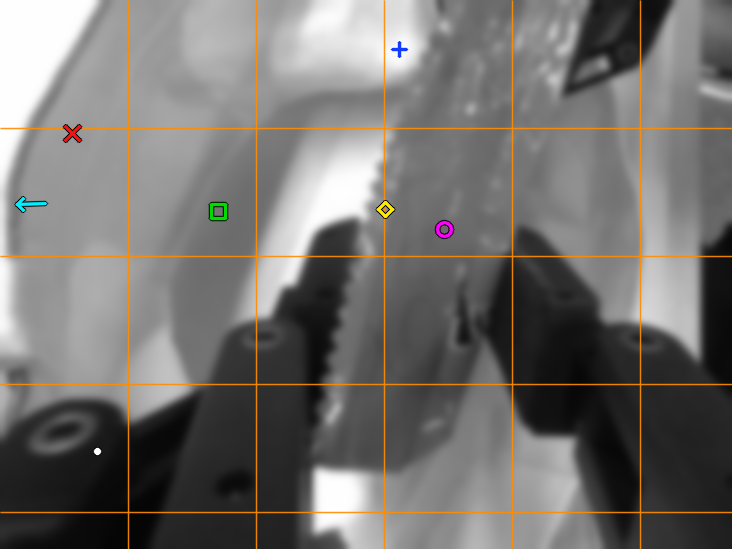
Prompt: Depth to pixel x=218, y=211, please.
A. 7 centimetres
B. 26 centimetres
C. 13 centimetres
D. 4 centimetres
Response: B

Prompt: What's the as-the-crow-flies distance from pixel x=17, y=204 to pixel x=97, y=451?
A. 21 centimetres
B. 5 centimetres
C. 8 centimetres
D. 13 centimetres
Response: C

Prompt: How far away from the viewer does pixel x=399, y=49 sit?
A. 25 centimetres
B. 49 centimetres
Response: A

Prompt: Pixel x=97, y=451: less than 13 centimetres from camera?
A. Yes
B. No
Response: A

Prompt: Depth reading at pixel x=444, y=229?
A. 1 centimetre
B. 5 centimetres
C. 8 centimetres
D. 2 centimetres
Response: C

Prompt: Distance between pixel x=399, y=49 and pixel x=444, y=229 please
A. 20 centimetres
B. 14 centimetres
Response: A

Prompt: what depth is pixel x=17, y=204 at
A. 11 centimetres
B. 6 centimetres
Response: A

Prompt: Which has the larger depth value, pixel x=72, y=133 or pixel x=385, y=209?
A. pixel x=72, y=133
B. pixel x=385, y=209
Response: A

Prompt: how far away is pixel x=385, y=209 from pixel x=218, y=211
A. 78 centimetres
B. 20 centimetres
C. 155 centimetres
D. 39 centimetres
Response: B

